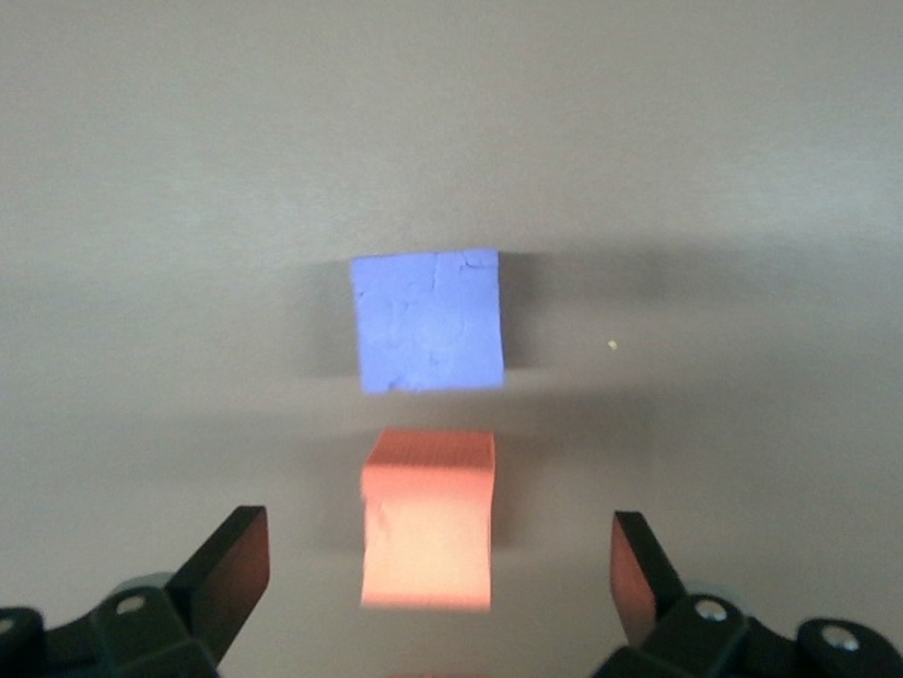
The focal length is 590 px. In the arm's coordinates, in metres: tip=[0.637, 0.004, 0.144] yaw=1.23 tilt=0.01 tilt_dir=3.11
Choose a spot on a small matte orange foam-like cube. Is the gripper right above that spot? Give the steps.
Small matte orange foam-like cube: pixel (428, 481)
Where the gripper would land: (459, 418)
Offset right in the image ~ -0.011 m
Offset up in the image ~ -0.013 m
Image right, in the arm's axes = (cos(yaw), sin(yaw)) = (cos(1.23), sin(1.23)) = (0.334, 0.942)
Image up, in the arm's axes = (-sin(yaw), cos(yaw)) = (-0.942, 0.334)
Move = offset right * image right + offset up * image up = -0.011 * (0.334, 0.942) + (-0.013) * (-0.942, 0.334) = (0.009, -0.015) m
New position = tip + move = (0.637, 0.004) + (0.009, -0.015) = (0.646, -0.011) m
Distance to move = sqrt(0.009**2 + (-0.015)**2) = 0.017 m
Lined up (within 0.02 m)? 0.017 < 0.02, so yes
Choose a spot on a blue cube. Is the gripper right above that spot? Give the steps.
Blue cube: pixel (428, 308)
Where the gripper would land: (459, 418)
Offset right in the image ~ -0.009 m
Offset up in the image ~ 0.062 m
Image right, in the arm's axes = (cos(yaw), sin(yaw)) = (cos(1.23), sin(1.23)) = (0.334, 0.942)
Image up, in the arm's axes = (-sin(yaw), cos(yaw)) = (-0.942, 0.334)
Move = offset right * image right + offset up * image up = -0.009 * (0.334, 0.942) + 0.062 * (-0.942, 0.334) = (-0.061, 0.012) m
New position = tip + move = (0.637, 0.004) + (-0.061, 0.012) = (0.576, 0.016) m
Distance to move = sqrt((-0.061)**2 + 0.012**2) = 0.062 m
Lined up (within 0.02 m)? 0.062 >= 0.02, so no
